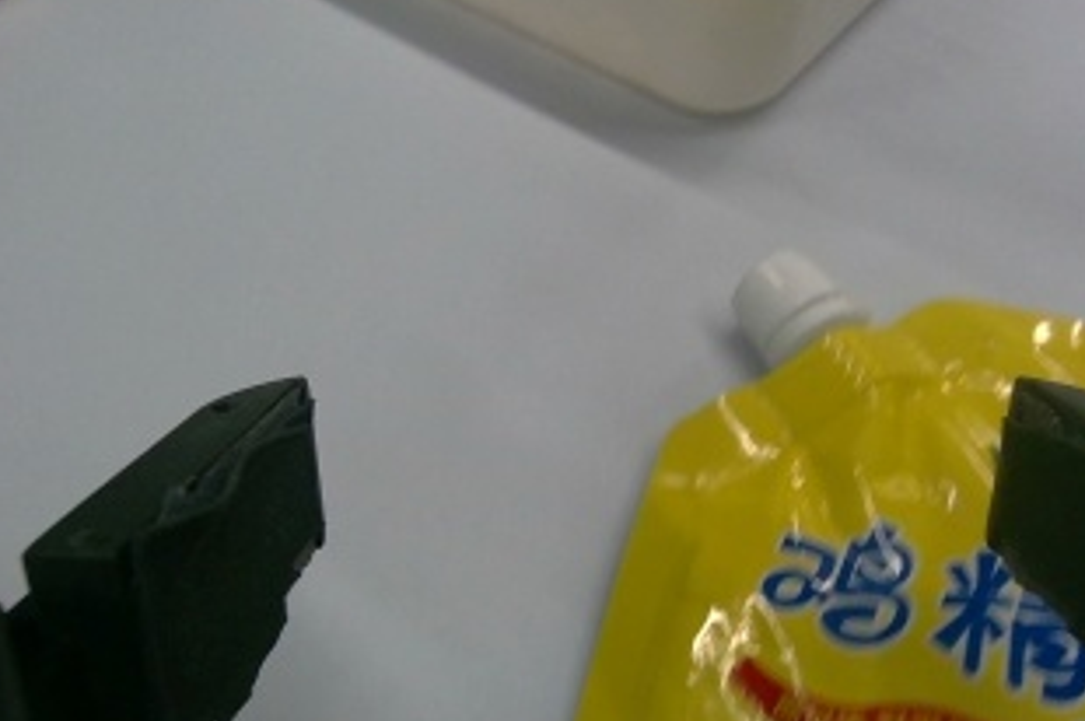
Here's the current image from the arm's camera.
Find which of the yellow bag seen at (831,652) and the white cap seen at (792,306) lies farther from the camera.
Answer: The white cap.
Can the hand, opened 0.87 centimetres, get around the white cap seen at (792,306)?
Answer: No.
